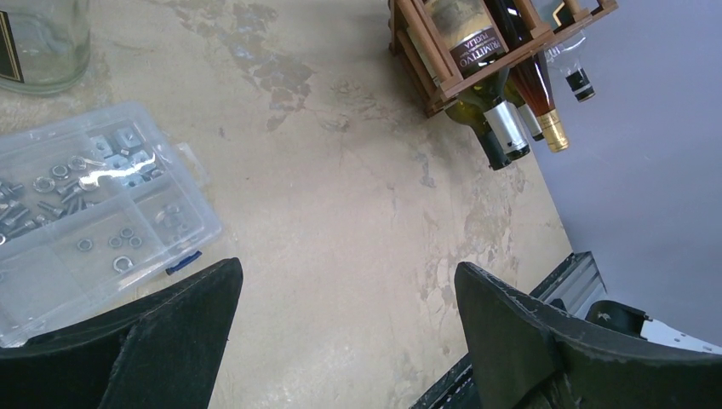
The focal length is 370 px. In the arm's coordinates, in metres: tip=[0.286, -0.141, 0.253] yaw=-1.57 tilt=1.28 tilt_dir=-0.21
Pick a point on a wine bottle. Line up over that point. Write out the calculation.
Wine bottle: at (465, 112)
Spot straight below the gripper: (207, 312)
Offset right in the image ≈ 0.287 m
Offset up in the image ≈ 0.284 m
Image right, in the arm's axes = (cos(yaw), sin(yaw)) = (cos(-1.57), sin(-1.57)) = (0.001, -1.000)
Image up, in the arm's axes = (-sin(yaw), cos(yaw)) = (1.000, 0.001)
Move = offset right * image right + offset up * image up = 0.287 * (0.001, -1.000) + 0.284 * (1.000, 0.001) = (0.284, -0.287) m
New position = tip + move = (0.286, -0.141) + (0.284, -0.287) = (0.570, -0.428) m
Length of the move = sqrt(0.284^2 + (-0.287)^2) = 0.404 m
Lined up before moving (within 0.02 m)? 0.404 >= 0.02, so no
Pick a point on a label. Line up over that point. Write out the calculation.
Label: at (460, 17)
Spot straight below the gripper: (207, 312)
Offset right in the image ≈ 0.170 m
Offset up in the image ≈ 0.301 m
Image right, in the arm's axes = (cos(yaw), sin(yaw)) = (cos(-1.57), sin(-1.57)) = (0.001, -1.000)
Image up, in the arm's axes = (-sin(yaw), cos(yaw)) = (1.000, 0.001)
Move = offset right * image right + offset up * image up = 0.170 * (0.001, -1.000) + 0.301 * (1.000, 0.001) = (0.301, -0.170) m
New position = tip + move = (0.286, -0.141) + (0.301, -0.170) = (0.587, -0.311) m
Length of the move = sqrt(0.301^2 + (-0.170)^2) = 0.346 m
Lined up before moving (within 0.02 m)? 0.346 >= 0.02, so no
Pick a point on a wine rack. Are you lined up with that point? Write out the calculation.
Wine rack: at (457, 83)
Spot straight below the gripper: (207, 312)
Offset right in the image ≈ 0.168 m
Offset up in the image ≈ 0.220 m
Image right, in the arm's axes = (cos(yaw), sin(yaw)) = (cos(-1.57), sin(-1.57)) = (0.001, -1.000)
Image up, in the arm's axes = (-sin(yaw), cos(yaw)) = (1.000, 0.001)
Move = offset right * image right + offset up * image up = 0.168 * (0.001, -1.000) + 0.220 * (1.000, 0.001) = (0.220, -0.168) m
New position = tip + move = (0.286, -0.141) + (0.220, -0.168) = (0.506, -0.309) m
Length of the move = sqrt(0.220^2 + (-0.168)^2) = 0.277 m
Lined up (within 0.02 m)? 0.277 >= 0.02, so no
